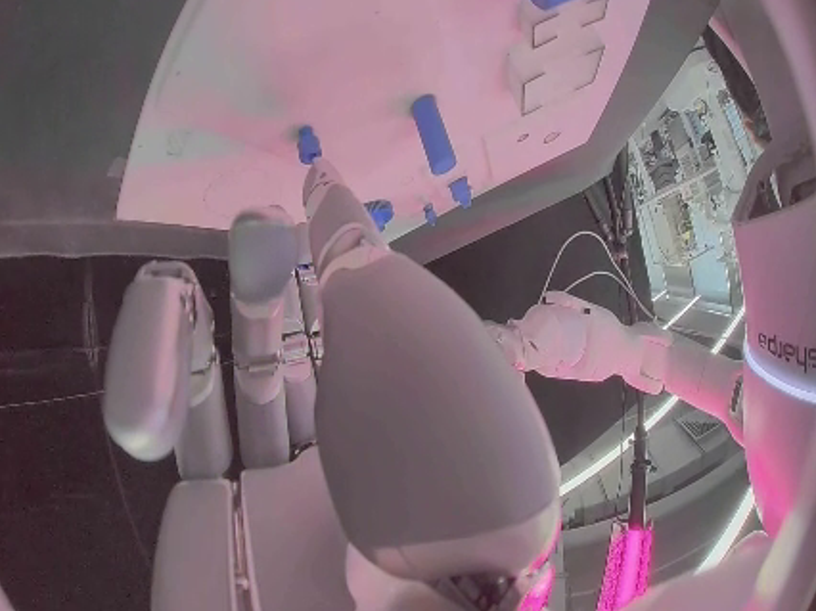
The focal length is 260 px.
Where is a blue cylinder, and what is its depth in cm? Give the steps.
Position in the image: (426, 113)
Edges: (420, 98), (446, 171)
Size in the image = sqrt((446 - 420)^2 + (171 - 98)^2) = 77 px
Actual size: about 4.1 cm
Depth = focal length * actual size / size in the image = 260 * 4.1 / 77 = 13.8 cm
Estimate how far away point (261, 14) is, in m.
0.07
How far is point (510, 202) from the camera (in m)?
0.48
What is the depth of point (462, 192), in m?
0.28
